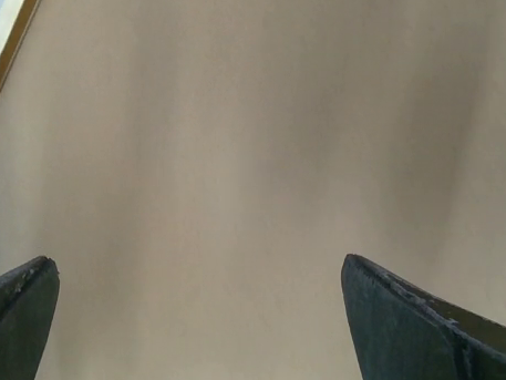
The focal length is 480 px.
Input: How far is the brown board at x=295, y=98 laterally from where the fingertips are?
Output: right: 0.043 metres
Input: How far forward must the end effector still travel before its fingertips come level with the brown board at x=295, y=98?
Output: 0.099 metres
